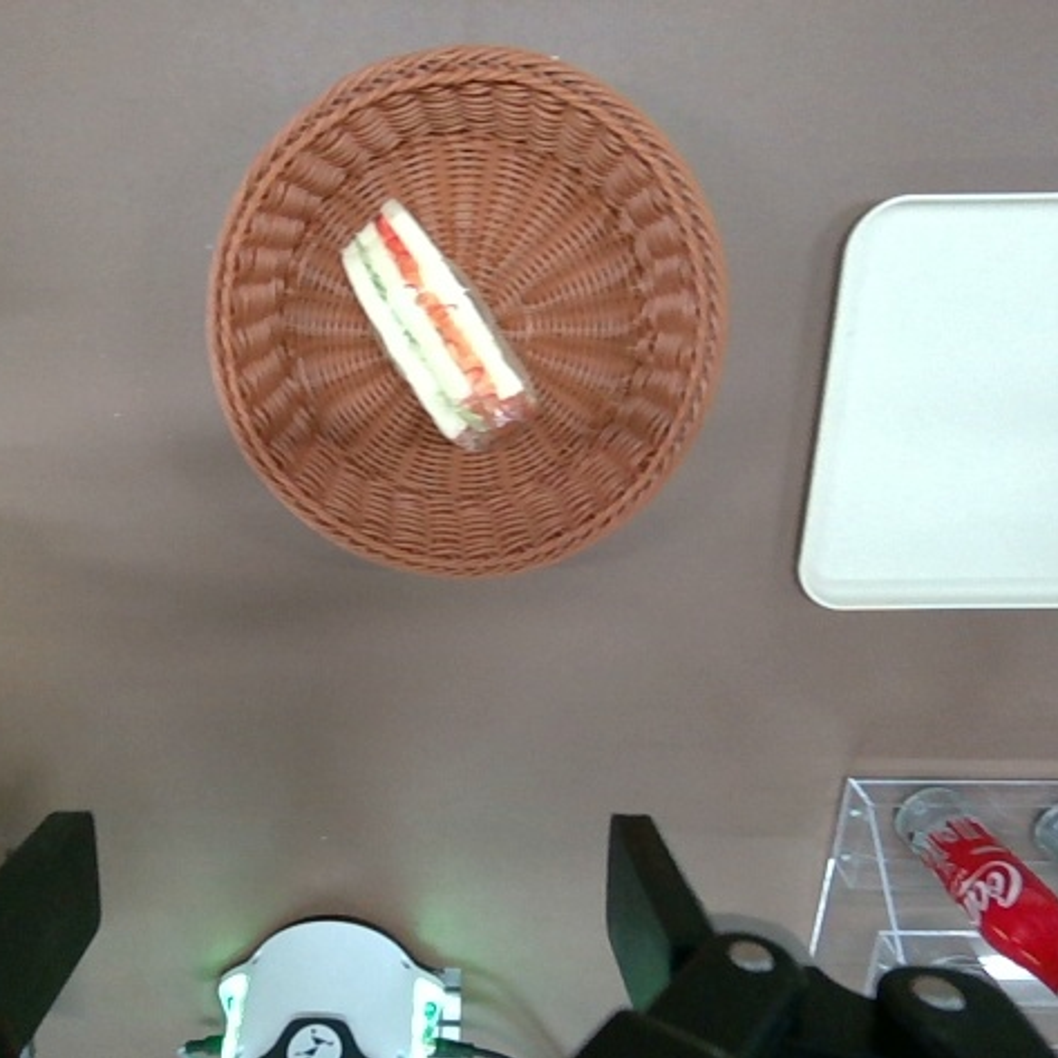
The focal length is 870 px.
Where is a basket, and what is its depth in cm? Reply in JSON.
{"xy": [598, 448], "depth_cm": 55.0}
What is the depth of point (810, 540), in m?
0.588
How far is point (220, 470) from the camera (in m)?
0.580
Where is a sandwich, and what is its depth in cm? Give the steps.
Position in the image: (437, 325)
Edge pixels: (387, 355), (472, 297)
Apparent size = √((472 - 387)² + (355 - 297)²) = 103 px
Actual size ≈ 5.4 cm
Depth = focal length · actual size / apparent size = 870 · 5.4 / 103 = 45.6 cm
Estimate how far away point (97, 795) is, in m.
0.675
